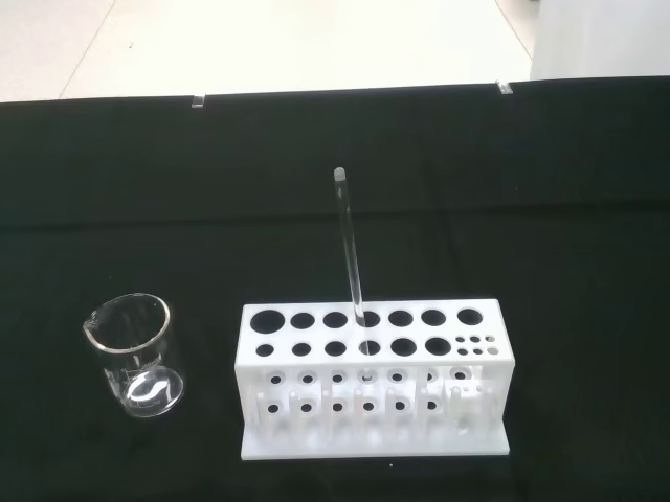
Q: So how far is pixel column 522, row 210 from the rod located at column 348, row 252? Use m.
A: approximately 0.388 metres
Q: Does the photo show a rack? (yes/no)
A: yes
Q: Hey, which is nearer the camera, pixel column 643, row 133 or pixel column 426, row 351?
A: pixel column 426, row 351
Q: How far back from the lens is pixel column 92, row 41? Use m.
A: approximately 2.864 metres
